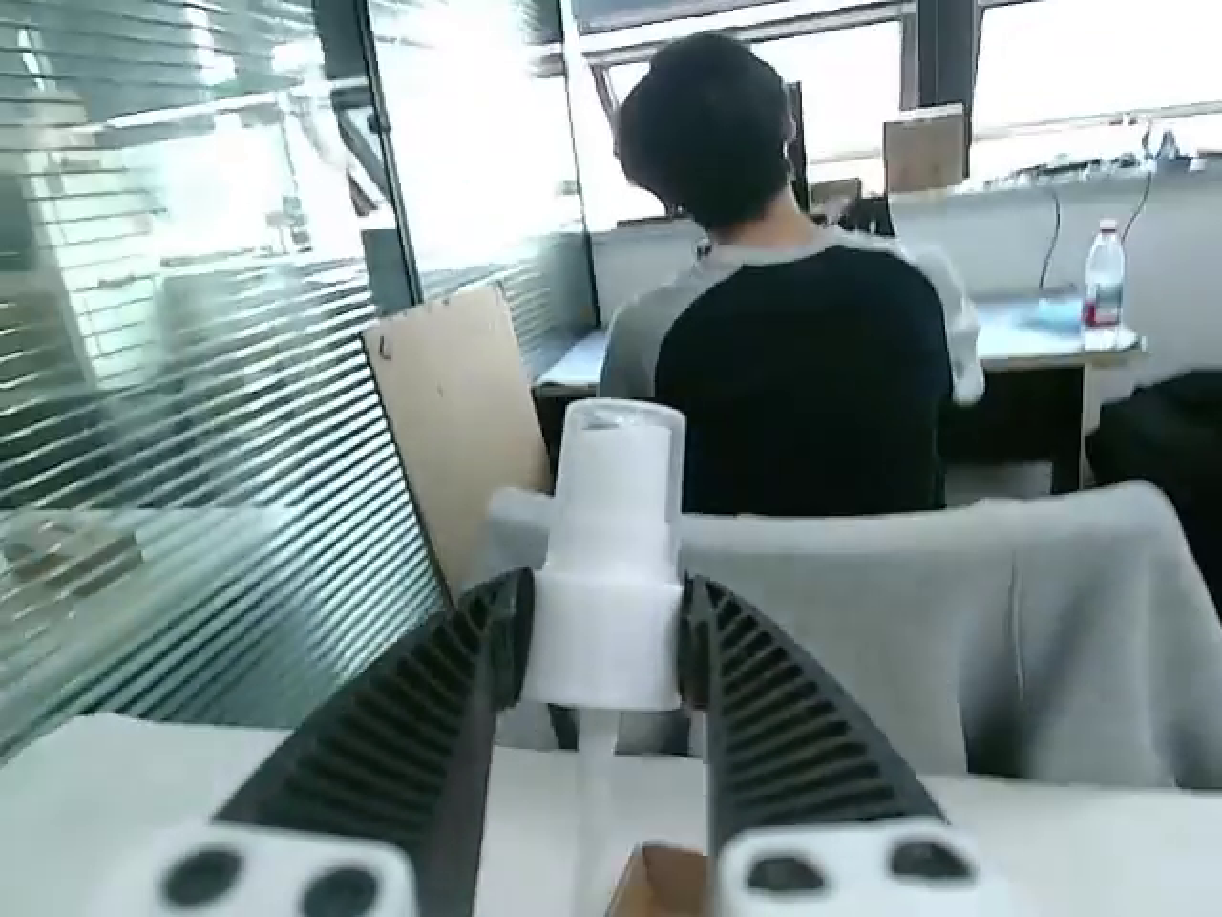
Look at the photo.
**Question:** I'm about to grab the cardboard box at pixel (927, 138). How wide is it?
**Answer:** 0.19 m.

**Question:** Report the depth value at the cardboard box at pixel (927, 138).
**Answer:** 2.20 m.

